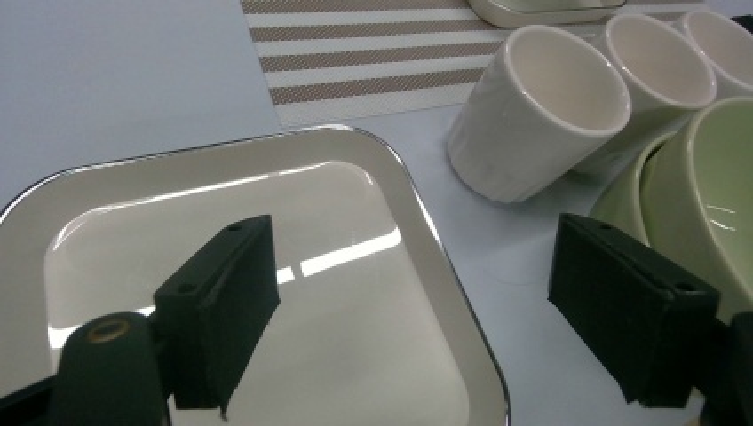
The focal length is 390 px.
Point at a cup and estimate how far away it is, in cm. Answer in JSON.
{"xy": [499, 134], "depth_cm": 17.1}
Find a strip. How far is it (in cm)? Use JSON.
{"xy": [331, 91], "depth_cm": 21.5}
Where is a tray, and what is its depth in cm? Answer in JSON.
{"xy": [372, 357], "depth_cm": 15.7}
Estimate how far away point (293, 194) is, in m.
0.178
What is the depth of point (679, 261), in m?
0.127
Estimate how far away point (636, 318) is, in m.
0.070
